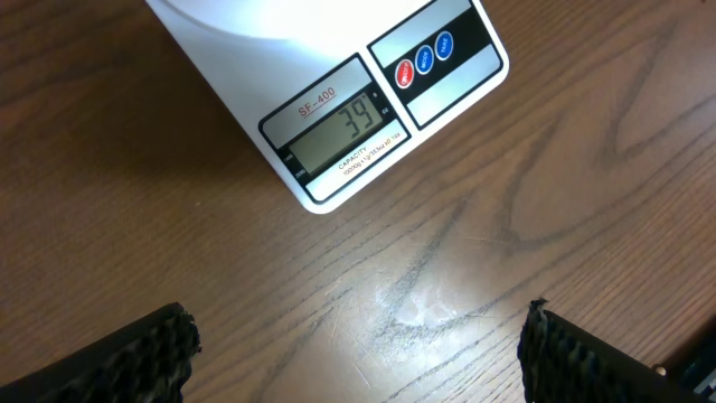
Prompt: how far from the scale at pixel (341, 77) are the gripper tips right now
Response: Distance is 143mm.

